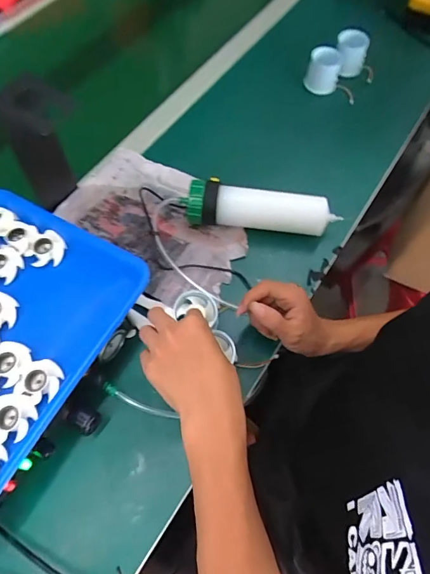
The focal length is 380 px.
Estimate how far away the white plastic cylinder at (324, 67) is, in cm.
68.1
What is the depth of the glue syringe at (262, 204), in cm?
53.9
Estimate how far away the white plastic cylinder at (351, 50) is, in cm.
68.1
